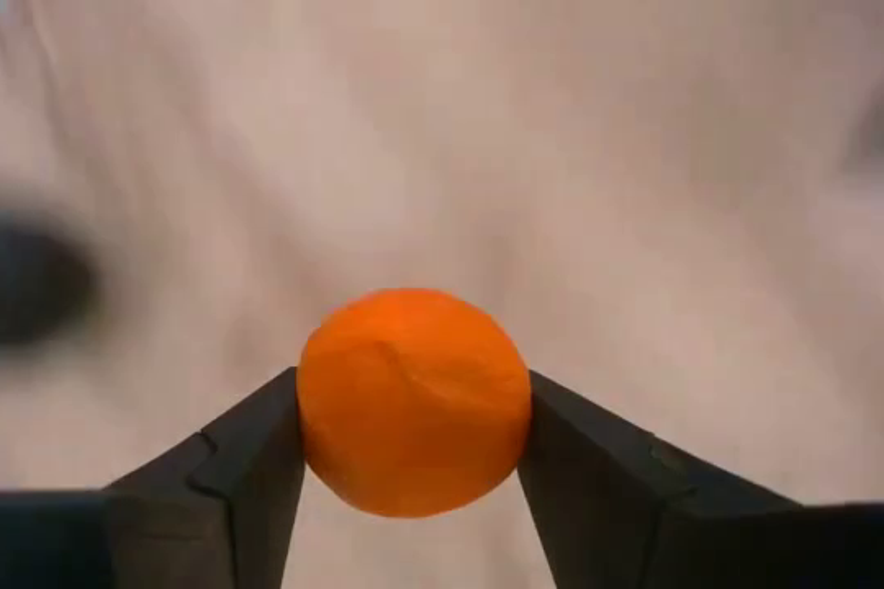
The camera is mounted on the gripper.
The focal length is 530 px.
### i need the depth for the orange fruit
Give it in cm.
About 8.4 cm

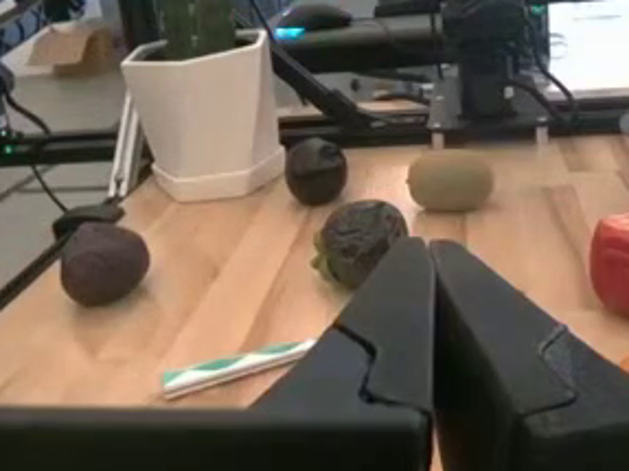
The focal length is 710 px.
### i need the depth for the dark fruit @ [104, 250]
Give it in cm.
About 48.9 cm

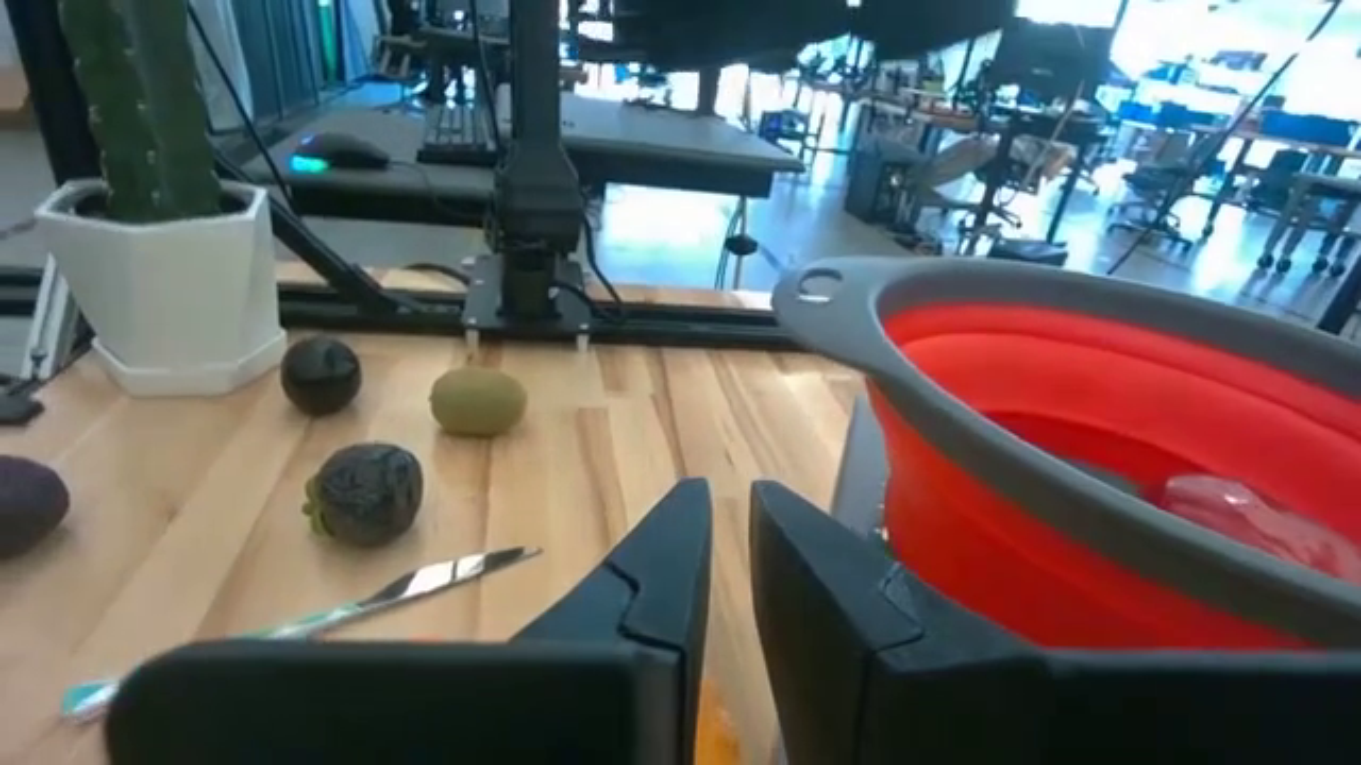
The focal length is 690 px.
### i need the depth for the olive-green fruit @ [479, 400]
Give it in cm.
About 52.1 cm

